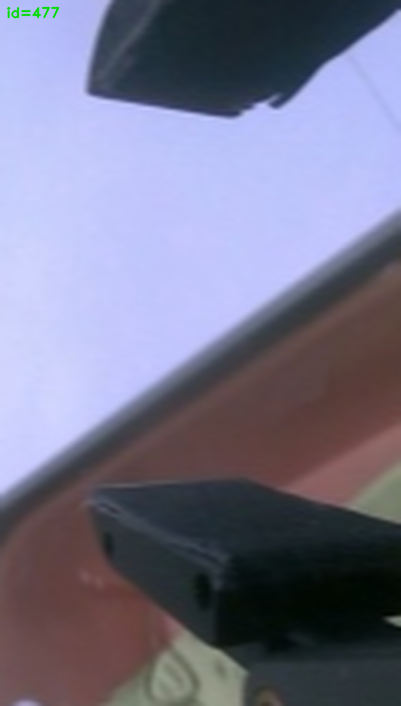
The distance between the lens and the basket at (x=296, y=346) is 186 millimetres.
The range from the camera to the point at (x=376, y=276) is 169 millimetres.
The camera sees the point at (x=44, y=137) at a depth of 439 millimetres.
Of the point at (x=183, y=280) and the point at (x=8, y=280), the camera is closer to the point at (x=183, y=280).
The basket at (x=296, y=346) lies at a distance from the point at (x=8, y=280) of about 277 millimetres.
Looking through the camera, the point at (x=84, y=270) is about 378 millimetres away.
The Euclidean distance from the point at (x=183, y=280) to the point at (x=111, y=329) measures 48 millimetres.
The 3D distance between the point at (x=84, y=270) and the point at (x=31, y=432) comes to 88 millimetres.
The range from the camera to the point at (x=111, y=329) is 352 millimetres.
